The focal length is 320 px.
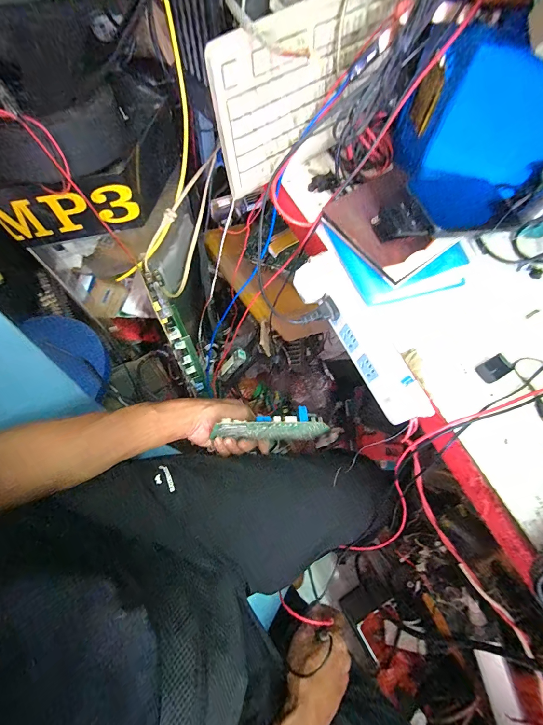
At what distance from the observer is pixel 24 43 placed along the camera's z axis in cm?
24.6

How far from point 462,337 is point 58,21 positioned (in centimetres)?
46.2

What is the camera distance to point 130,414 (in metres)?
0.423

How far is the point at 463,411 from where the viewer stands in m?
0.325

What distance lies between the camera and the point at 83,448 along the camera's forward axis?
0.377 meters

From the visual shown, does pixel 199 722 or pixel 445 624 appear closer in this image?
pixel 199 722

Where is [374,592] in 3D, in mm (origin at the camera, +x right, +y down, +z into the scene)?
(248, 552, 760)

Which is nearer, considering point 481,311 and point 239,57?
point 239,57

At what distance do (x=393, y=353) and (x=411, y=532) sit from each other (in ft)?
1.561

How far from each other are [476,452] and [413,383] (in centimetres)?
8.8

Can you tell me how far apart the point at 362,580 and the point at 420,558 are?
0.267m

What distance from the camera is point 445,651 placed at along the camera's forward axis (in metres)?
0.618

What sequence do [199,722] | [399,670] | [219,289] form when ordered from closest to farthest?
[199,722]
[399,670]
[219,289]

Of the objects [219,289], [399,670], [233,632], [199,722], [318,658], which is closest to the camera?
[199,722]

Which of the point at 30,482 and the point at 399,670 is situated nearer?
the point at 30,482

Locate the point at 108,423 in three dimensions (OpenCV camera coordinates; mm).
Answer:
(-208, 78, 404)

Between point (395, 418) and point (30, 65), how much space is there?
48.1 cm

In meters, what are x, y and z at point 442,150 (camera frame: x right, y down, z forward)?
(0.211, -0.261, 0.388)

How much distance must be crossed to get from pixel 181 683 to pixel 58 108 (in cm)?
58.6

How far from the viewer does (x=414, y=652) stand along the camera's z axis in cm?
61.2

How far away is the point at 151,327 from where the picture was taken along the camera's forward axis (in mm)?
879

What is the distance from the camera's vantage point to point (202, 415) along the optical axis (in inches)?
18.41

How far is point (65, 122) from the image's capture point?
361mm
